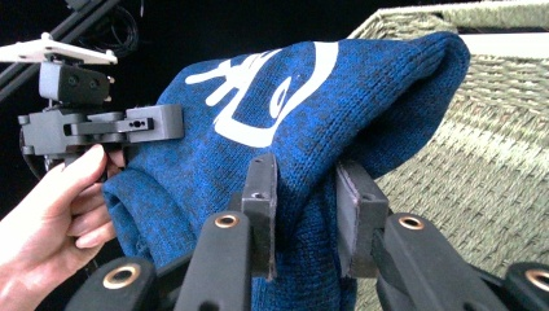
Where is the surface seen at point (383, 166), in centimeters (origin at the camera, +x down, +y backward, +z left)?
(0.4, -10.5, -4.1)

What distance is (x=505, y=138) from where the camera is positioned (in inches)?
10.45

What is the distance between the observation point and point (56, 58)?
0.228 m

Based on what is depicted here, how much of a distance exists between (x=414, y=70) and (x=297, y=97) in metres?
0.039

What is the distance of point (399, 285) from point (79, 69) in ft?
0.906

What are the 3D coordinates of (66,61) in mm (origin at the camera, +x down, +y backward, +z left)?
(-79, -234, 174)

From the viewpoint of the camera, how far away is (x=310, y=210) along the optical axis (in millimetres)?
88

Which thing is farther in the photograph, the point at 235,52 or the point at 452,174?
the point at 235,52

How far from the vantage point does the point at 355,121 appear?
8.2 cm

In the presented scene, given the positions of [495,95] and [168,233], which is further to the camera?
[495,95]

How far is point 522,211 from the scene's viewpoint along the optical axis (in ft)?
0.721

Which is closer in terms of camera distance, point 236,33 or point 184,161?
point 184,161

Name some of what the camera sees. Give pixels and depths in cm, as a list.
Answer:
- garment [304,136]: 8.6 cm
- basket [492,156]: 26.1 cm

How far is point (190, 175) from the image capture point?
15.3cm

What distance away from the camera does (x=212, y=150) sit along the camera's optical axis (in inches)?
5.31

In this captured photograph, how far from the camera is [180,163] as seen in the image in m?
0.173

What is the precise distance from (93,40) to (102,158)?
656 mm

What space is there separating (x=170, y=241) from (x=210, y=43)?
30.97 inches
